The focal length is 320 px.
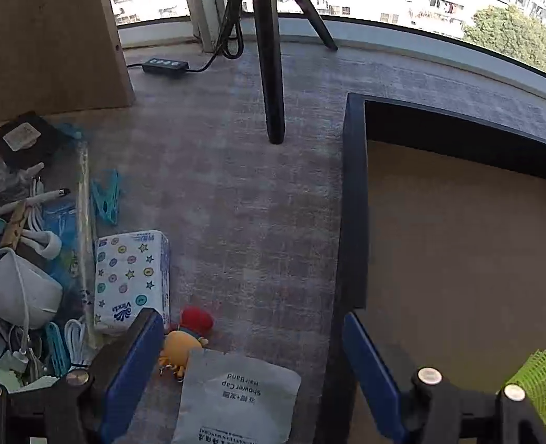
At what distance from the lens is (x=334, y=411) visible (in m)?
0.146

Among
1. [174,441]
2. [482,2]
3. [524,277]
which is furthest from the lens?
[482,2]

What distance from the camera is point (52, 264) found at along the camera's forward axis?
229 millimetres

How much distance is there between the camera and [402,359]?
8.4cm

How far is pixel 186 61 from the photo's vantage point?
1.196ft

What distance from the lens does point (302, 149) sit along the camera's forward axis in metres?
0.287

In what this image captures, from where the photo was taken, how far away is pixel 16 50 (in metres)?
0.261

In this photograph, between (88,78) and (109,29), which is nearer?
(109,29)

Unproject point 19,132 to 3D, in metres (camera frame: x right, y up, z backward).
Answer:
(-0.306, 0.113, -0.290)

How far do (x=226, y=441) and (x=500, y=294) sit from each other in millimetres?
237

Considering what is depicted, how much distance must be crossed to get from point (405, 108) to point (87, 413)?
28.9cm

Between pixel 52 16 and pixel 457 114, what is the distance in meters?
0.423

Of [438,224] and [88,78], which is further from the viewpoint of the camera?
[88,78]

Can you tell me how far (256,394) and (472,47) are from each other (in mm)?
495

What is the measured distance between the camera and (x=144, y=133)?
308 millimetres

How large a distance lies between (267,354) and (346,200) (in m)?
0.124

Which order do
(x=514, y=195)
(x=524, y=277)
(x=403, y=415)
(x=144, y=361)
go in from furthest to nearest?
1. (x=514, y=195)
2. (x=524, y=277)
3. (x=144, y=361)
4. (x=403, y=415)

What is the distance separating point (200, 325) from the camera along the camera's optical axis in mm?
207

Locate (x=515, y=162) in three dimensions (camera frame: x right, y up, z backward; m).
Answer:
(0.254, 0.063, -0.261)

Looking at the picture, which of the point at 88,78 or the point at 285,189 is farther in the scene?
the point at 88,78

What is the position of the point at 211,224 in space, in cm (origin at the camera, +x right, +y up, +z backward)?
(-4.9, -0.2, -25.4)

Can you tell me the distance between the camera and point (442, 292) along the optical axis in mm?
219

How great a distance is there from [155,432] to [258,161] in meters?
0.237
